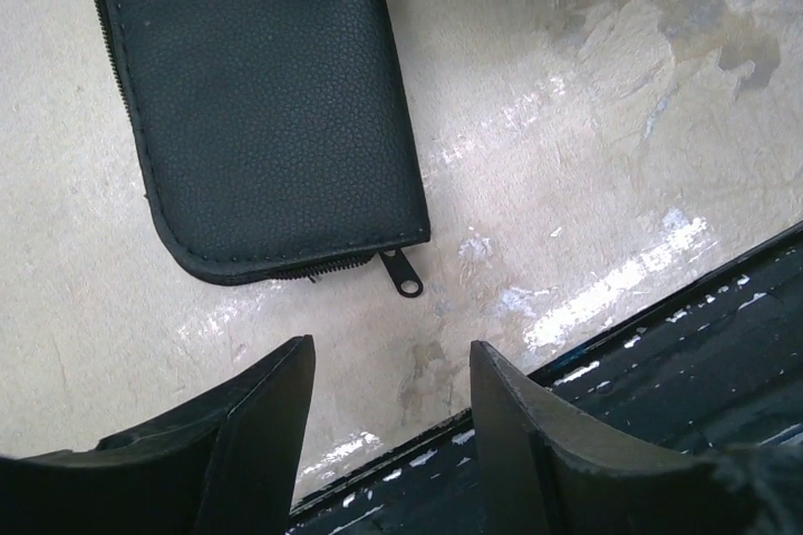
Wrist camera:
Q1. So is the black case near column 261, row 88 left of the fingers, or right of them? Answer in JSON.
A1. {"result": "left"}

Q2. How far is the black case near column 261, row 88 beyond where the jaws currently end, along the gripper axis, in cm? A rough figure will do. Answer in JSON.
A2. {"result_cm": 6}

